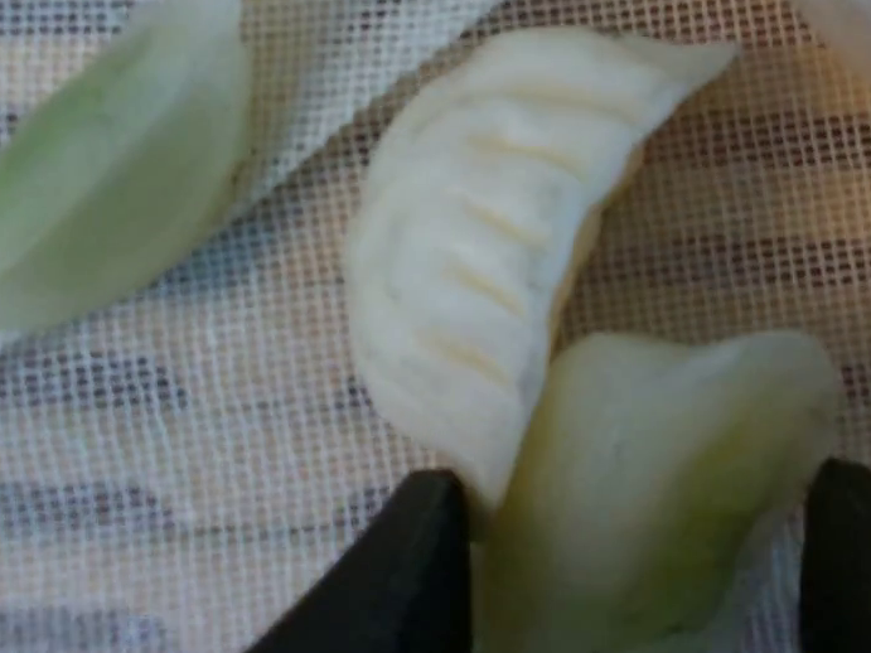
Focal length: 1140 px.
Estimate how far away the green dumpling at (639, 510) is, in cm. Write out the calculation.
Physical span ≈ 2.4 cm
Opposite edges: (519, 455), (752, 563)
Span in the image = sqrt((752 - 519)^2 + (563 - 455)^2) = 257 px
Depth = focal length * physical span / span in the image = 1140 * 2.4 / 257 = 10.6 cm
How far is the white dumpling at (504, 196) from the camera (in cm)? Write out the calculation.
Physical span ≈ 4.3 cm
Opposite edges: (387, 419), (592, 30)
Span in the image = sqrt((592 - 387)^2 + (419 - 30)^2) = 440 px
Depth = focal length * physical span / span in the image = 1140 * 4.3 / 440 = 11.1 cm
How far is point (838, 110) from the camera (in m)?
0.13
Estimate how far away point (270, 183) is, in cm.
12.5
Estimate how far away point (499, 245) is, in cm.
10.5
